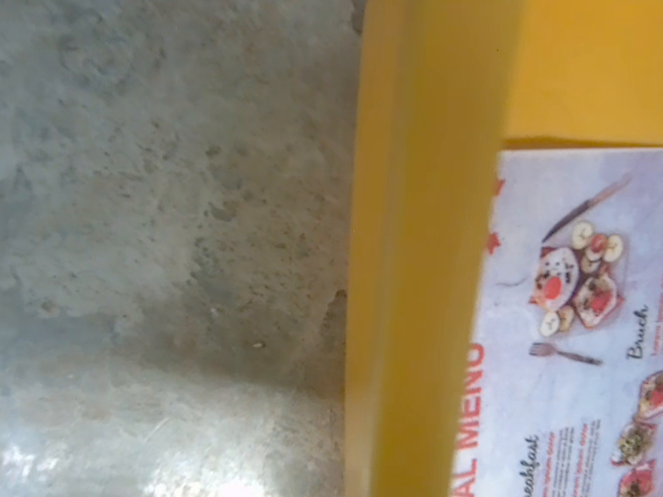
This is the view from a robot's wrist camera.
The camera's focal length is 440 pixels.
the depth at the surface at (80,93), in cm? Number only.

9.6

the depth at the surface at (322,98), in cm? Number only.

10.6

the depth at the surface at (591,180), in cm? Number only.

12.2

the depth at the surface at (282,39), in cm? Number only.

10.2

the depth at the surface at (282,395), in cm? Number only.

11.7

